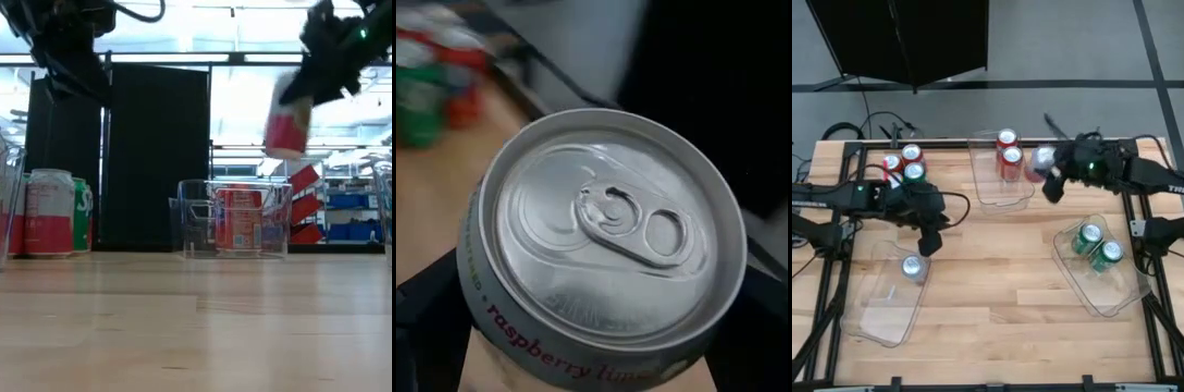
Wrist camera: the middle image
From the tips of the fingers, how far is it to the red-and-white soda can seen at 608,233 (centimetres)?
Approx. 4.1 cm

